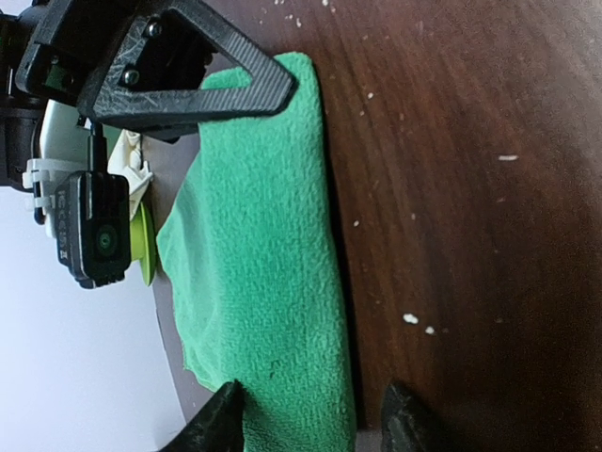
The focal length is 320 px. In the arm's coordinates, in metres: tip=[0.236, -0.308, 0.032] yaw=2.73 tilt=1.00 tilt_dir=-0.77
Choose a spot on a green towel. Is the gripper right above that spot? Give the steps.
Green towel: at (247, 253)
Where the gripper would land: (325, 394)
Gap right in the picture ≈ -0.023 m
Gap up in the picture ≈ 0.046 m
Picture right, in the arm's axes = (cos(yaw), sin(yaw)) = (cos(2.73), sin(2.73)) = (-0.916, 0.400)
Picture up, in the arm's axes = (-sin(yaw), cos(yaw)) = (-0.400, -0.916)
Move = gap right × picture right + gap up × picture up = -0.023 × (-0.916, 0.400) + 0.046 × (-0.400, -0.916) = (0.003, -0.051) m
New position = tip + move = (0.236, -0.308) + (0.003, -0.051) = (0.239, -0.359) m
Length of the move = √(0.003² + (-0.051)²) = 0.051 m
Lined up (within 0.02 m)? 0.051 ≥ 0.02, so no
